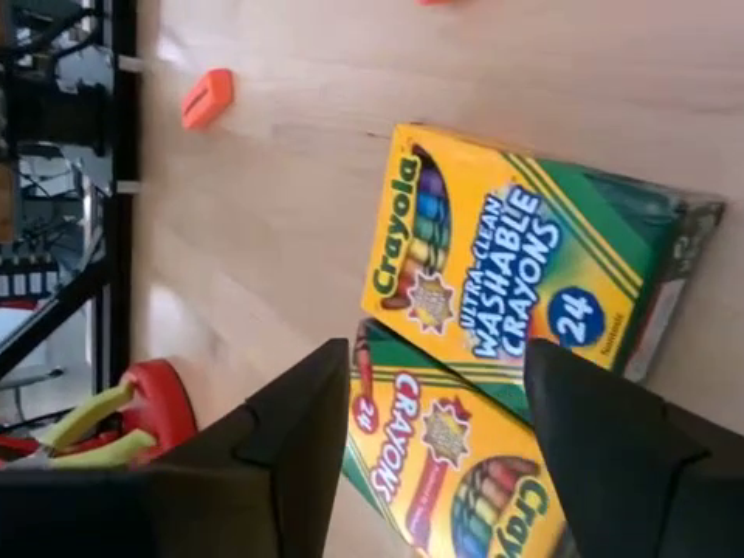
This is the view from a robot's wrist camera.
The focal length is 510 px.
Operator: If the robot's rightward approach in the camera view was meant to end in line with the orange eraser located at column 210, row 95, which error did it make, stopped short or overshot?
Robot: overshot
Operator: Would nudging the orange eraser a little to the right in the camera's view make the gap between the orange eraser and the gripper smaller or larger?
Robot: smaller
